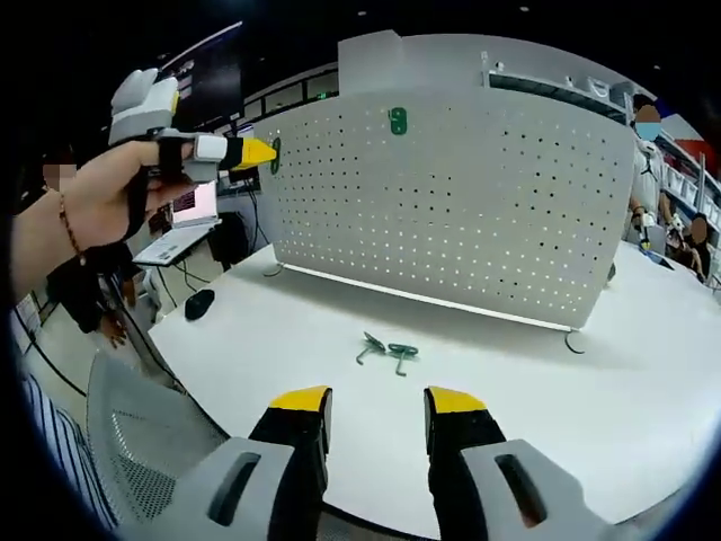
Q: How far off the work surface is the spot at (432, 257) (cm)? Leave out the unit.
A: 9.3
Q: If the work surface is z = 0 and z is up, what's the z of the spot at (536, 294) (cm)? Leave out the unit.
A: 6.3
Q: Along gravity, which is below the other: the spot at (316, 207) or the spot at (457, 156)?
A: spot at (316, 207)
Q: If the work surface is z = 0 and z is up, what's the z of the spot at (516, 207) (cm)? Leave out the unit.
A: 20.0
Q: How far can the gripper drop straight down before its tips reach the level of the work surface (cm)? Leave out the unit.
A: 16.3
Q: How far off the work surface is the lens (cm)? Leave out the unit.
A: 27.8
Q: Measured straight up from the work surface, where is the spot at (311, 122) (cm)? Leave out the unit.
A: 33.4
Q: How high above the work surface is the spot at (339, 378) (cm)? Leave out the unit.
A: 0.0
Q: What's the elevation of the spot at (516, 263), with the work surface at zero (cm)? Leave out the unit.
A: 11.2
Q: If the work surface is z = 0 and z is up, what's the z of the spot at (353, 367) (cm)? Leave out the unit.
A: 0.0
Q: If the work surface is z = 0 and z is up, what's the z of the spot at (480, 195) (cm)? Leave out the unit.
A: 20.8
